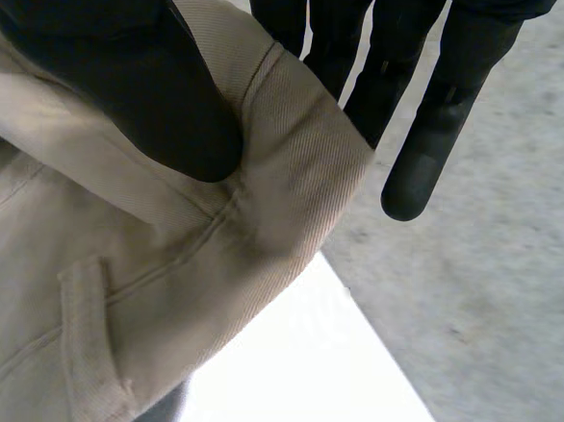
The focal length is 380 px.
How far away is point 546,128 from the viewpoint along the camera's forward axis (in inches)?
20.06

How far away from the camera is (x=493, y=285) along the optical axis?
21.72 inches

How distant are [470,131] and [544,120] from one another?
0.303ft

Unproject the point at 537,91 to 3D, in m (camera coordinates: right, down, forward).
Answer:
(0.350, -0.164, 0.510)

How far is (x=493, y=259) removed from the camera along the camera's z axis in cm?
54.9

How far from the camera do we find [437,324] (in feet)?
1.928

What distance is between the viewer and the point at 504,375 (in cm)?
55.3

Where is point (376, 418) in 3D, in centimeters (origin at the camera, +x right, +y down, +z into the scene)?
(11.6, 25.4, 46.1)

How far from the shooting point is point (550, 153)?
0.510m

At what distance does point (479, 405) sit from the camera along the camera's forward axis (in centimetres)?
57.0

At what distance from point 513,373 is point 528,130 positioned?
35.1 cm

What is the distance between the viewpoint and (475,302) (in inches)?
22.18

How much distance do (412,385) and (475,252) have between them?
0.787ft

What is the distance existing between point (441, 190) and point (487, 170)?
0.069 m

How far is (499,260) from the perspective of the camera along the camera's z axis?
0.546 meters

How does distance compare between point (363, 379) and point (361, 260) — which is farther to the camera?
point (361, 260)

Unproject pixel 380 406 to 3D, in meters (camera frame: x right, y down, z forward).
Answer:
(0.127, 0.253, 0.488)

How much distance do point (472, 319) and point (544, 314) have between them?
94 millimetres

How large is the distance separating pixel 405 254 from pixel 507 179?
0.182m
